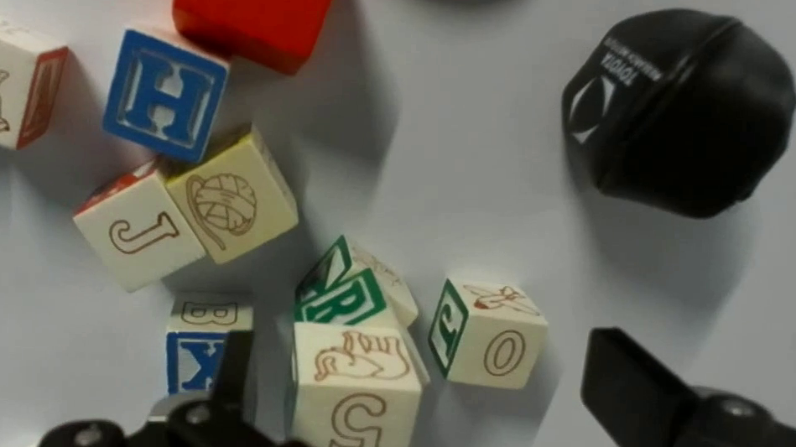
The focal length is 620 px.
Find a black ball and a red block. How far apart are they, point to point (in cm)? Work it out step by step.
Black ball: pixel (681, 112), depth ≈ 16.5 cm
Red block: pixel (257, 12), depth ≈ 16.1 cm
Gap in the image plane ≈ 11.6 cm
Depth gap = 16.5 − 16.1 = 0.4 cm
Straight-line distance = √(gap in the image plane² + depth gap²) = √(11.6² + 0.4²) = 11.6 cm
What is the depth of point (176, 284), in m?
0.23
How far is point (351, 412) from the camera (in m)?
0.16
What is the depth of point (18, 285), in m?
0.23
